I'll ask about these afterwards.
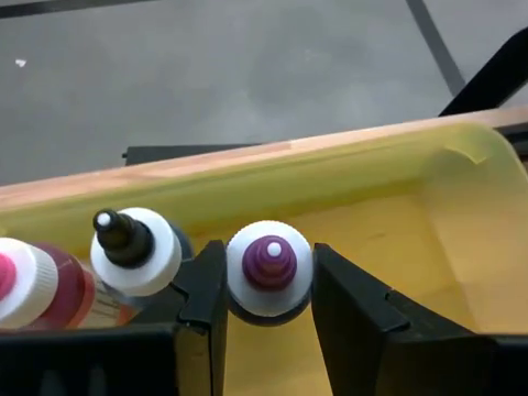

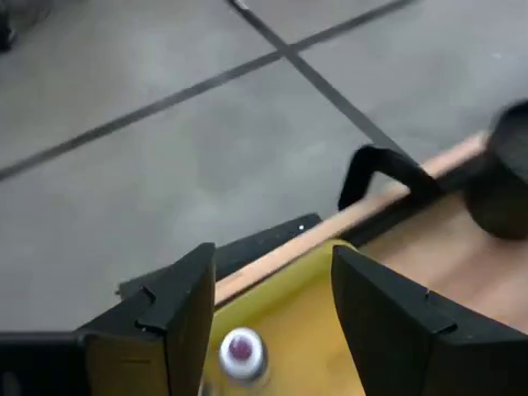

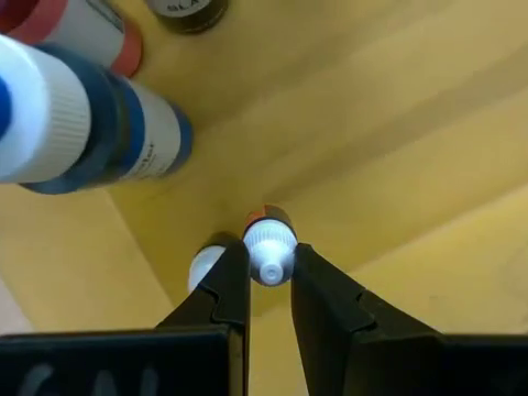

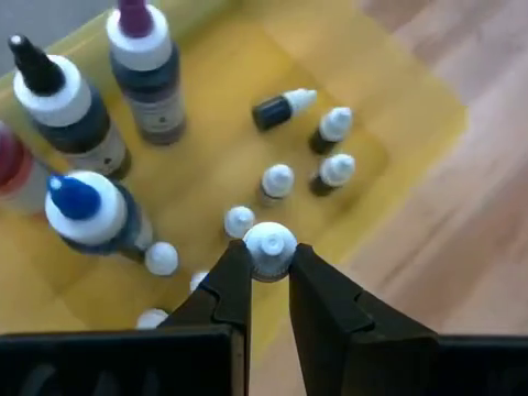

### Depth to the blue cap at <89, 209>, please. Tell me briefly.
Approximately 12.7 centimetres.

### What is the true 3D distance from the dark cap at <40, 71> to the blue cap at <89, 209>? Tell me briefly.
About 5.8 centimetres apart.

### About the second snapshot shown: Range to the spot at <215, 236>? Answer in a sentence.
The depth is 130.7 centimetres.

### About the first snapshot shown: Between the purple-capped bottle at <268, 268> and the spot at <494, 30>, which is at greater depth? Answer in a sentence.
The spot at <494, 30> is further away.

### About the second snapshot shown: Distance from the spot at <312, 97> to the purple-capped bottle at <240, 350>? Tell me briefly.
Straight line: 156.2 centimetres.

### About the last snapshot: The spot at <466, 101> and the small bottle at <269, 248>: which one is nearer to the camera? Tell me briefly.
The small bottle at <269, 248>.

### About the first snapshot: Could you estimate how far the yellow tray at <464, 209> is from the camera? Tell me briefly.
Somewhere near 20.6 centimetres.

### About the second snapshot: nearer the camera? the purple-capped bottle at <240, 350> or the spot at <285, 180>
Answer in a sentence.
The purple-capped bottle at <240, 350> is the nearer one.

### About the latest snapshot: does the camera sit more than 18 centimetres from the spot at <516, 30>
yes

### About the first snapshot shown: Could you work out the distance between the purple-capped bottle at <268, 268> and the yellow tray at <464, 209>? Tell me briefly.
roughly 16.0 centimetres

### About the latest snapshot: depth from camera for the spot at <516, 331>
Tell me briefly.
24.8 centimetres, roughly.

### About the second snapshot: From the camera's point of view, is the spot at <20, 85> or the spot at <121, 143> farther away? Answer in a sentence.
I'd go with the spot at <20, 85>.

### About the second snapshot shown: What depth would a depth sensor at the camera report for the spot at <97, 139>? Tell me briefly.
158.5 centimetres, roughly.

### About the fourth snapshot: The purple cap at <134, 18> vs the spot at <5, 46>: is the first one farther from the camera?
no

